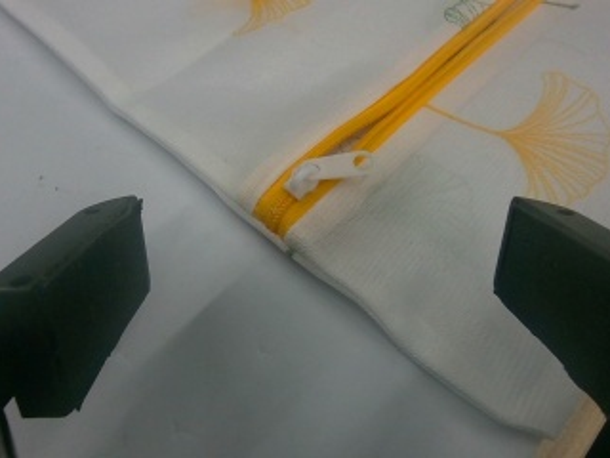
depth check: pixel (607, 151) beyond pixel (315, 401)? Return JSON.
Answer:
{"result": true}
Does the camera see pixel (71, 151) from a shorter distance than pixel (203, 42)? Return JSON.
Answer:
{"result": true}
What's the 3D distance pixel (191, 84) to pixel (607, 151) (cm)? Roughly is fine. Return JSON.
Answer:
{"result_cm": 15}
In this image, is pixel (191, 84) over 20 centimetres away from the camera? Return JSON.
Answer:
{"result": false}
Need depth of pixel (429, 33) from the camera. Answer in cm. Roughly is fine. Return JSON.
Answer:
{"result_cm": 17}
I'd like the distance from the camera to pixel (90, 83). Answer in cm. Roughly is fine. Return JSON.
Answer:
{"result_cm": 16}
